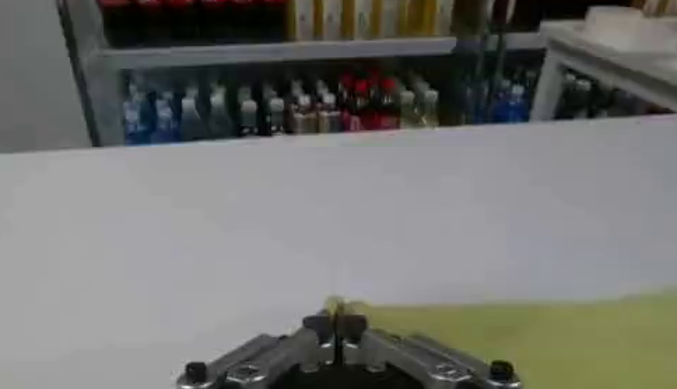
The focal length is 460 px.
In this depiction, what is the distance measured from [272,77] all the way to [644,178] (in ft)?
3.56

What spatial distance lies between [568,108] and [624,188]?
1081 millimetres

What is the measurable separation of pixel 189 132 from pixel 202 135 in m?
0.04

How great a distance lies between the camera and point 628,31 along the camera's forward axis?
998 mm

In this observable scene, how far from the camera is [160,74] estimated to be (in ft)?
4.32

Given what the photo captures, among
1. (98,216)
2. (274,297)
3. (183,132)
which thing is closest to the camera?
(274,297)

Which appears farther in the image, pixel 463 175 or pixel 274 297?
pixel 463 175

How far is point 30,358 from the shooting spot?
234mm

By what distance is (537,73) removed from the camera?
1.41 metres

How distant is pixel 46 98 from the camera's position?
1.60 metres

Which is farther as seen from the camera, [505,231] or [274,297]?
[505,231]

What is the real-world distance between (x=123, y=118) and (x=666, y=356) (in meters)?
1.21

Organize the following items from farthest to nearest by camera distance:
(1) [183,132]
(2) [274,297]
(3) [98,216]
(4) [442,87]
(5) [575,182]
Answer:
(4) [442,87] → (1) [183,132] → (5) [575,182] → (3) [98,216] → (2) [274,297]

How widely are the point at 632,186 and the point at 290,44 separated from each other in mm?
870

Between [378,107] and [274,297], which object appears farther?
[378,107]

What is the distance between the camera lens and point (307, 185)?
0.41m

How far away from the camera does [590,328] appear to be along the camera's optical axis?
27.3 centimetres

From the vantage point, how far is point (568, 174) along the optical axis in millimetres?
444

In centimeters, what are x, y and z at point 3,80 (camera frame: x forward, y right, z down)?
(154.1, -117.6, -40.1)

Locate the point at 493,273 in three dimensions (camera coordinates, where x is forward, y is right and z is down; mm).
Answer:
(314, 102, 53)

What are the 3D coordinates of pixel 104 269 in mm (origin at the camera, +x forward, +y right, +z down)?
(300, -159, 51)

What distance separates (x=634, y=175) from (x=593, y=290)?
0.20 meters

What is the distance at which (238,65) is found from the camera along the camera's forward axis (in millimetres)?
1319
